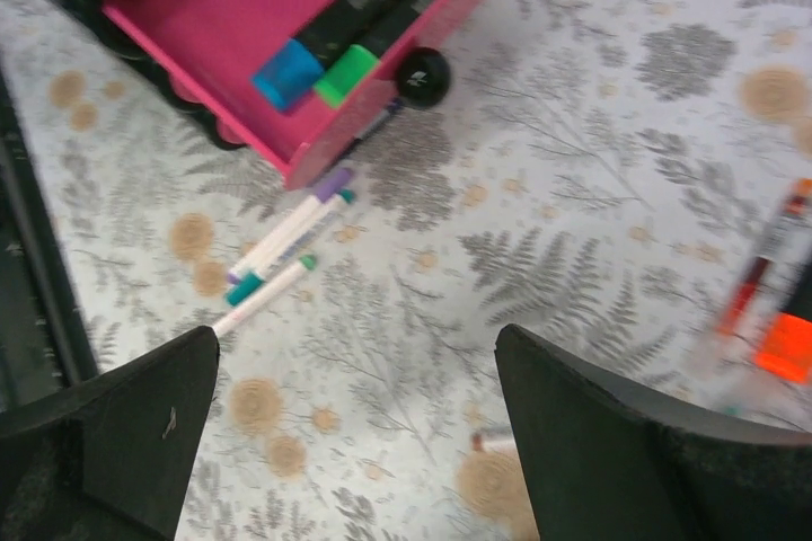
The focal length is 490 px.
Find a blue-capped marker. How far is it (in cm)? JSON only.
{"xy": [316, 224], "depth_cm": 36.5}
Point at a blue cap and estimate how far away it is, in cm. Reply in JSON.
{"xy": [285, 78], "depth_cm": 25.8}
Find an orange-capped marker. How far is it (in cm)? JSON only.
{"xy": [794, 344], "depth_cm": 27.5}
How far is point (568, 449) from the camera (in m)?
0.098
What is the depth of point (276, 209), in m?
0.384
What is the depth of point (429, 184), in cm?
36.0
